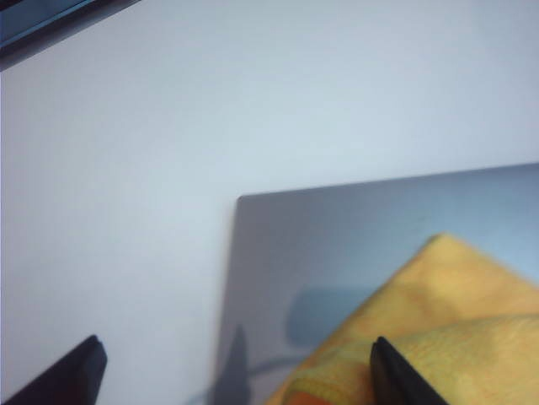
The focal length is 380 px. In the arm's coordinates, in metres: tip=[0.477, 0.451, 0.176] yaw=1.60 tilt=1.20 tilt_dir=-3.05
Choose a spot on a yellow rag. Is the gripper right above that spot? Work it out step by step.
Yellow rag: at (459, 315)
Where the gripper would land: below the picture
Gap right in the picture ~ 0.078 m
Gap up in the picture ~ 0.037 m
Picture right, in the arm's axes = (cos(yaw), sin(yaw)) = (cos(1.60), sin(1.60)) = (-0.029, 1.000)
Picture up, in the arm's axes = (-sin(yaw), cos(yaw)) = (-1.000, -0.029)
Move = gap right * picture right + gap up * picture up = 0.078 * (-0.029, 1.000) + 0.037 * (-1.000, -0.029) = (-0.039, 0.077) m
New position = tip + move = (0.477, 0.451) + (-0.039, 0.077) = (0.438, 0.528) m
Length of the move = sqrt((-0.039)**2 + 0.077**2) = 0.086 m
Lined up (within 0.02 m)? 0.086 >= 0.02, so no
